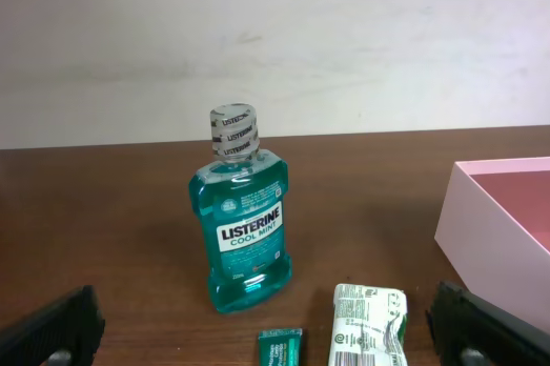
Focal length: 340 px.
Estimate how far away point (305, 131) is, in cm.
62.1
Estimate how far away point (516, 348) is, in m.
0.06
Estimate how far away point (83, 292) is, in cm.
8.8
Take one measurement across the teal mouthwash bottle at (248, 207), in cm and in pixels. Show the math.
True size ~ 7.0 cm
Opposite edges: (193, 209), (283, 206)
Size in pixels = sqrt((283 - 193)**2 + (209 - 206)**2) = 90 px
